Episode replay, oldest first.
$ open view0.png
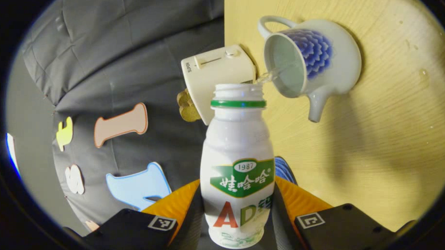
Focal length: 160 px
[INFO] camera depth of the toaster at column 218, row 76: 321mm
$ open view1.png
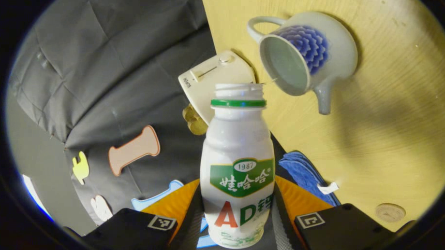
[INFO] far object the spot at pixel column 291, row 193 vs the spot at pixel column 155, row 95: The spot at pixel column 155, row 95
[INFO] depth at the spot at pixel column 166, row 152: 596mm
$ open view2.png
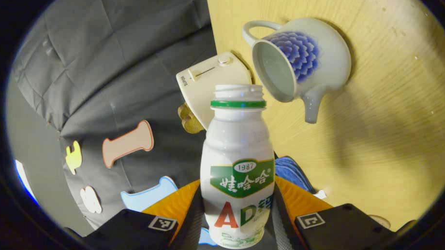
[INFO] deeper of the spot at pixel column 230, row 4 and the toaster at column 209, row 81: The toaster at column 209, row 81
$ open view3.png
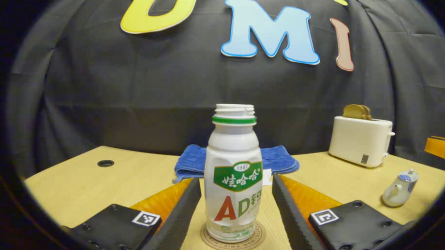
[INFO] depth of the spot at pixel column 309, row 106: 505mm
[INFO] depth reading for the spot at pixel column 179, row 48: 445mm
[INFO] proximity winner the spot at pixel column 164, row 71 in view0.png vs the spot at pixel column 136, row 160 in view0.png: The spot at pixel column 136, row 160 in view0.png
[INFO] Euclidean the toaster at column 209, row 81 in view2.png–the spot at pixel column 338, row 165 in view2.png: 331mm
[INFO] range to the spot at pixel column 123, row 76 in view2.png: 515mm
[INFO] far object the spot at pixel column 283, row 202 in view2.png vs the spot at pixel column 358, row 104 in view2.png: The spot at pixel column 358, row 104 in view2.png
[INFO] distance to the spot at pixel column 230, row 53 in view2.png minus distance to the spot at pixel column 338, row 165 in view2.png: 158mm
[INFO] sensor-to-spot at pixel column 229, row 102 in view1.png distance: 89mm
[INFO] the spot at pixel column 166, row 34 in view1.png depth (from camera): 519mm
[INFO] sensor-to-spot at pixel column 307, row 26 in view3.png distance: 440mm
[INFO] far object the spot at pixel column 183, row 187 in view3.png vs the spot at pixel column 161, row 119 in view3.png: The spot at pixel column 161, row 119 in view3.png
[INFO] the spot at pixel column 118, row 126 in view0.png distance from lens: 581mm
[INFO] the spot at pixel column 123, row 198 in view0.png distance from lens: 459mm
